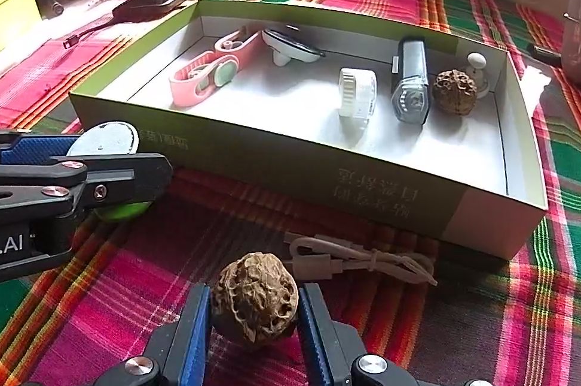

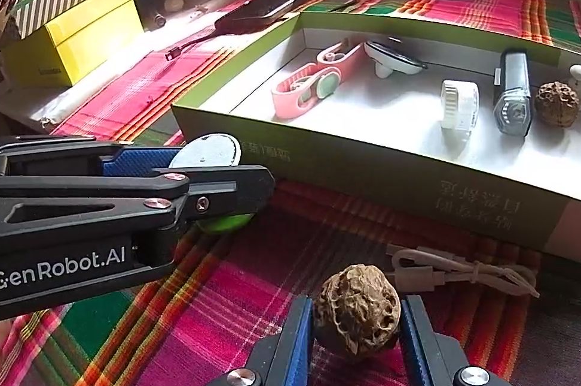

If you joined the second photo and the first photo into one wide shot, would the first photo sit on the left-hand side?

no

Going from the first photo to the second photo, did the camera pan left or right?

left

